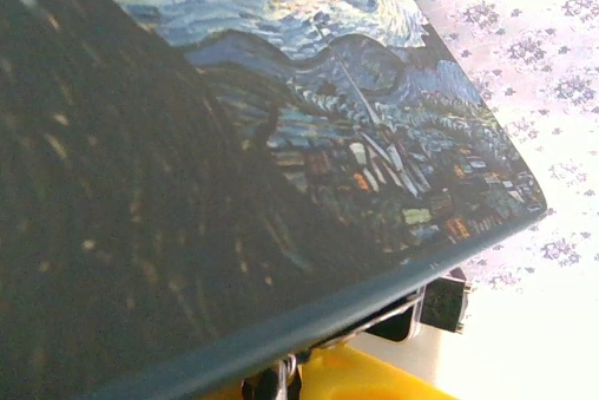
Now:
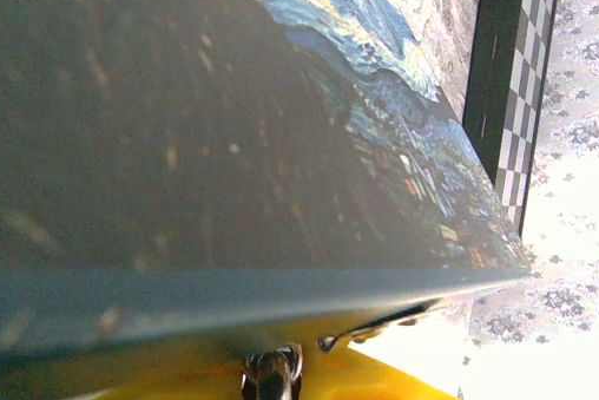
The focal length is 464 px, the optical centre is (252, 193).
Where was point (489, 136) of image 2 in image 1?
hidden
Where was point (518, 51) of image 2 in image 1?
hidden
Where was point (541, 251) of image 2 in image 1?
hidden
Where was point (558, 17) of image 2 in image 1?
hidden
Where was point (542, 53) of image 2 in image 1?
hidden
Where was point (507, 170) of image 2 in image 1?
hidden
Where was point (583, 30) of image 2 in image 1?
hidden
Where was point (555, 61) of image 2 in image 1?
hidden
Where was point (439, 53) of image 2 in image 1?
hidden
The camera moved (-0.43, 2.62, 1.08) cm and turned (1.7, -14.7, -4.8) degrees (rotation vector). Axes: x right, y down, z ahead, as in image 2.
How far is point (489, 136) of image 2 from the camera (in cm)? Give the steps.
In image 1: hidden, so can't triangulate
Estimated depth ~ 44.7 cm
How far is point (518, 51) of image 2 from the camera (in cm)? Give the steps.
In image 1: hidden, so can't triangulate
Estimated depth ~ 45.4 cm
